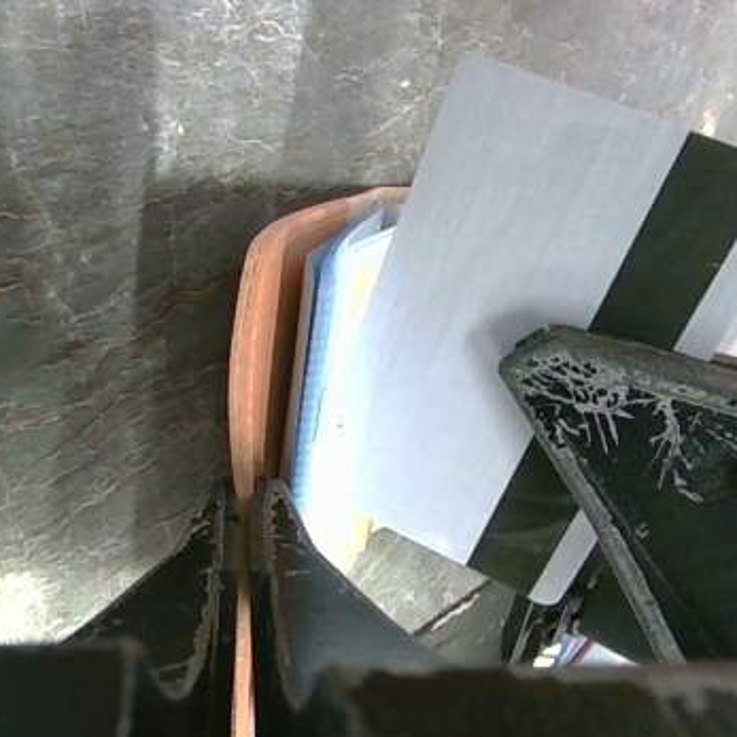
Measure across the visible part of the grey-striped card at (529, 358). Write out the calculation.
True size ~ 8.5 cm
Edges: (441, 553), (641, 114)
Apparent size = sqrt((641 - 441)**2 + (553 - 114)**2) = 482 px
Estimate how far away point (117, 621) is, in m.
0.085
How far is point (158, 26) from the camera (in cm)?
13.4
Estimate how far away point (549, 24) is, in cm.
23.2
